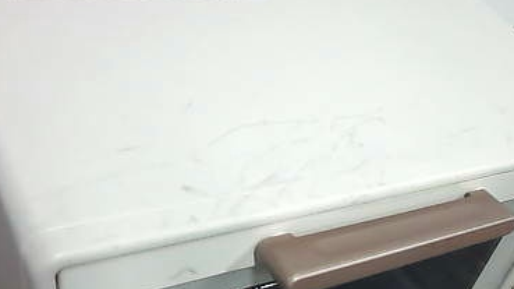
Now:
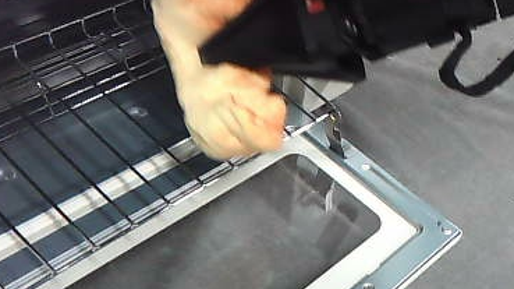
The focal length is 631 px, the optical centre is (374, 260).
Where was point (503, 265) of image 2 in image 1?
out of view
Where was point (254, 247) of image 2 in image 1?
out of view
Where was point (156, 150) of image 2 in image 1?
out of view
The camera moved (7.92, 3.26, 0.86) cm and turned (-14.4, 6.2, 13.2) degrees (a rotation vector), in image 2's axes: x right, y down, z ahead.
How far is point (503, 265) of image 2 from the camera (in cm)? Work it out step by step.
Same point in image 1: out of view, so can't triangulate
Depth by eye ≈ 47.9 cm
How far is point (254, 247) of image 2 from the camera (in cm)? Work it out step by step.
Same point in image 1: out of view, so can't triangulate
Depth by eye ≈ 43.8 cm
